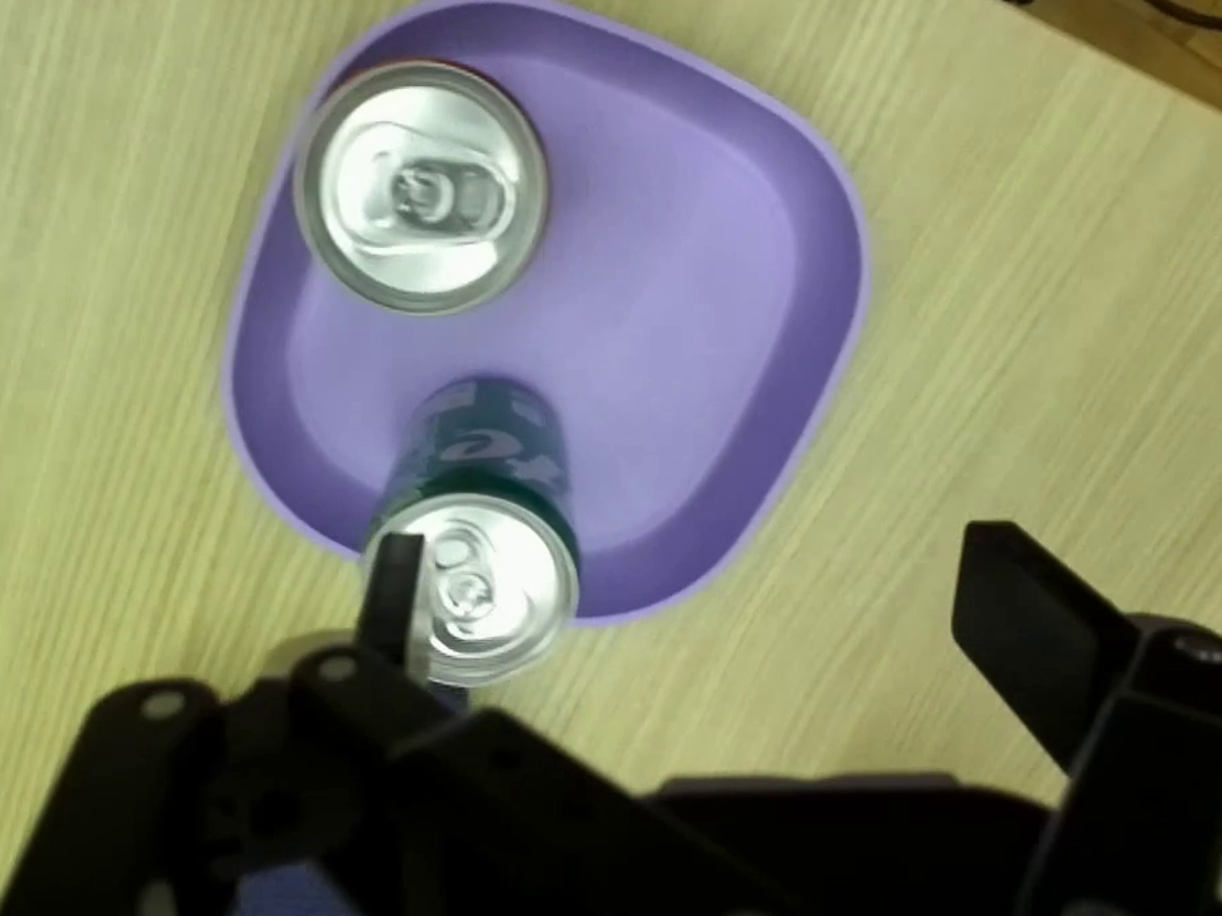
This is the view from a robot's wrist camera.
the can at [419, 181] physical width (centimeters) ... 5.5
